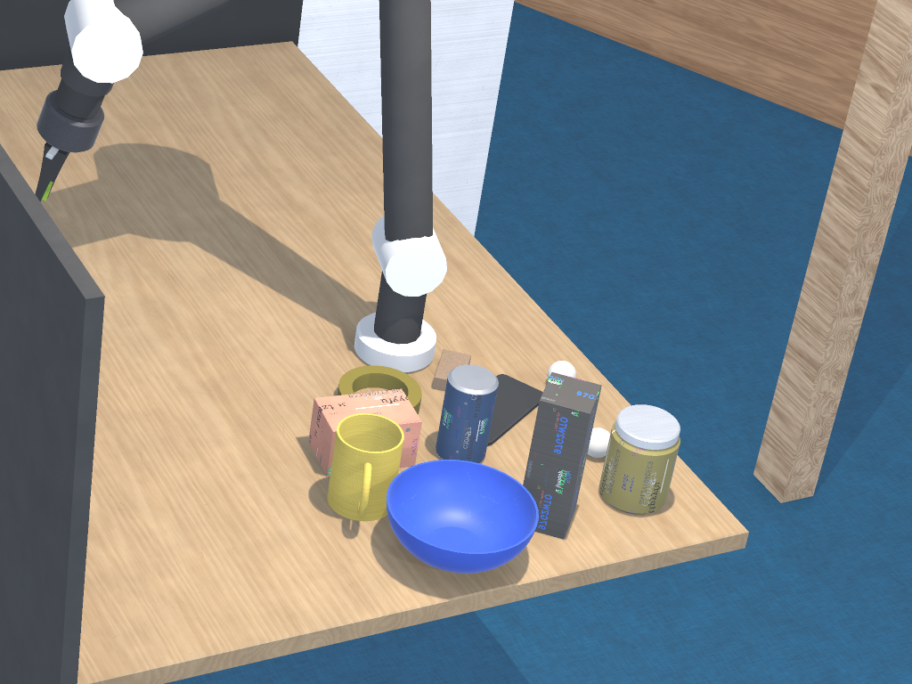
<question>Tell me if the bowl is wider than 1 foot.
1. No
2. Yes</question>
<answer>1. No</answer>
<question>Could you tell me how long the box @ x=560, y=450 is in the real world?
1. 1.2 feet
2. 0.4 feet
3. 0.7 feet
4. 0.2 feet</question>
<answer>3. 0.7 feet</answer>
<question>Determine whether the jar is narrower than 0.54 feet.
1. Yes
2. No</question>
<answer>1. Yes</answer>
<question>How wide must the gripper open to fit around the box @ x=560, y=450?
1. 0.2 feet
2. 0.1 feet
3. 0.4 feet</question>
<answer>1. 0.2 feet</answer>
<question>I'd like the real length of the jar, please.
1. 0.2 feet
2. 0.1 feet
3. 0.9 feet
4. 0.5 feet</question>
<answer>4. 0.5 feet</answer>
